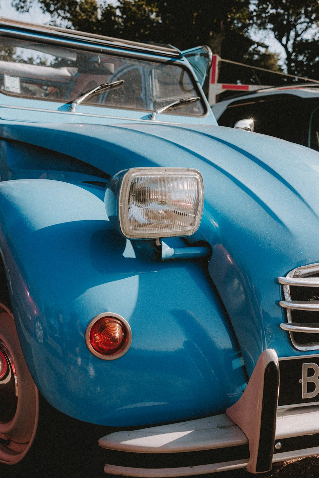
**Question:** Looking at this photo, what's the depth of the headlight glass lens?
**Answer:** Around 4.3 ft

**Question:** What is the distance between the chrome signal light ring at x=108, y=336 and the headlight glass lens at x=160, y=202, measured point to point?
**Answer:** Around 1.0 ft

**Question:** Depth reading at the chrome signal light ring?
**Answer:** Around 4.1 ft

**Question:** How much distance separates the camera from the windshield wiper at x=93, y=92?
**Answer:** Around 7.3 ft

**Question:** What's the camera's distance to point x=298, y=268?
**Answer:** Around 4.4 ft

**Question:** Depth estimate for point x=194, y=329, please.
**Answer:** Around 4.3 ft

